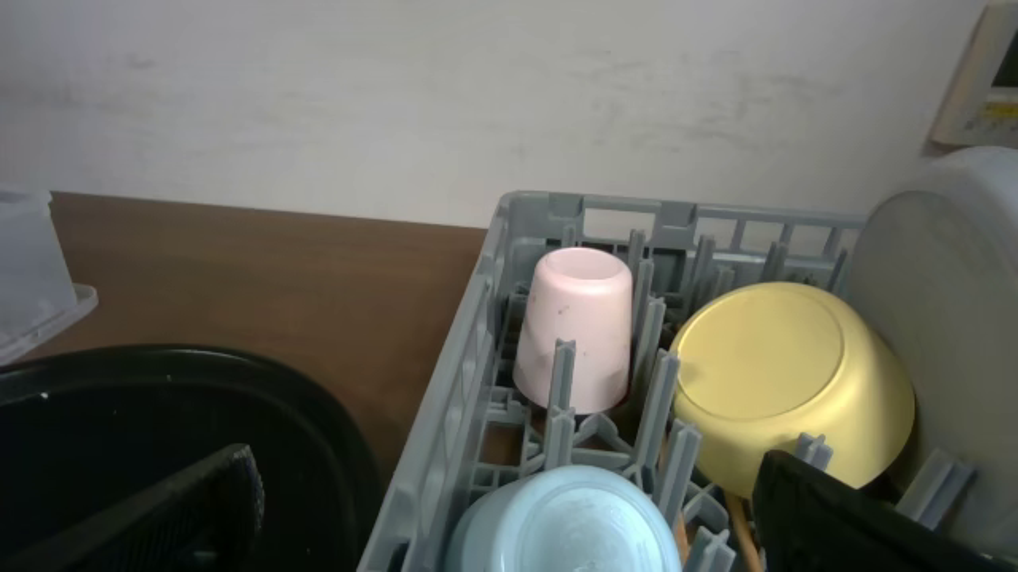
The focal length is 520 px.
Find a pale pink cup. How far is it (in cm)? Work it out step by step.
Pixel: (581, 288)
Edges: (525, 319), (628, 340)
Apparent span = √((628 − 525)² + (340 − 319)²) = 105 px
Physical span ≈ 6.4 cm
Depth = focal length × physical span ÷ apparent span = 520 × 6.4 ÷ 105 = 31.7 cm
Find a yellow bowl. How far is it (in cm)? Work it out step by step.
Pixel: (789, 372)
Edges: (676, 397), (905, 376)
Apparent span = √((905 − 676)² + (397 − 376)²) = 230 px
Physical span ≈ 10.9 cm
Depth = focal length × physical span ÷ apparent span = 520 × 10.9 ÷ 230 = 24.6 cm
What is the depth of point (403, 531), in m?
0.177
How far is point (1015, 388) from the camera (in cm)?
19.1
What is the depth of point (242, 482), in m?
0.089
